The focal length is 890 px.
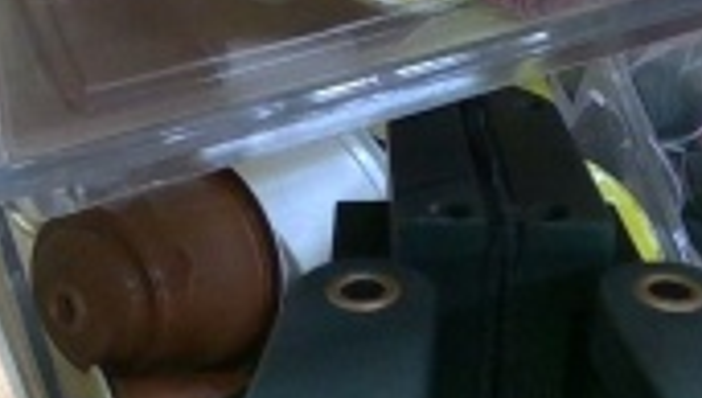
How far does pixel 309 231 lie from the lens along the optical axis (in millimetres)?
189

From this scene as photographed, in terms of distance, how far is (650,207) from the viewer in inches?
8.55

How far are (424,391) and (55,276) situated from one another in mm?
121

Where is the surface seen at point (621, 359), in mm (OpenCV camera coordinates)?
(22, 13, 71)

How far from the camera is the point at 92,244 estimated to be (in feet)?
0.56

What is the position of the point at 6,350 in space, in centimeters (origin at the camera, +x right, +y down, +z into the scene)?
(-5.6, 2.5, 15.1)

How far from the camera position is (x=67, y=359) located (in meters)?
0.17

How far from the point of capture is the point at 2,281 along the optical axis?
14.5 cm

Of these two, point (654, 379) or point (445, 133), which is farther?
point (445, 133)

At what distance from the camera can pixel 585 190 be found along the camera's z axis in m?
0.09

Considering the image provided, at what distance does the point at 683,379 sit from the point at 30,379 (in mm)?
109

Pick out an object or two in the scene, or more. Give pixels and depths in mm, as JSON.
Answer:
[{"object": "brown capsule", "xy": [153, 281], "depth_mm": 173}]

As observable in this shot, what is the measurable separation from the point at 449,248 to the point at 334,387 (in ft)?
0.08

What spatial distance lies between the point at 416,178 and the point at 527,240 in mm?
15

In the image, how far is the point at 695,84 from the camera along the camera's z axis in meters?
0.23

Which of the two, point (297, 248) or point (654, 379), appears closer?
point (654, 379)

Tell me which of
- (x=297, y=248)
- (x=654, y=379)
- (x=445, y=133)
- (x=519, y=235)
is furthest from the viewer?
(x=297, y=248)

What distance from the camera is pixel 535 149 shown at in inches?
4.02
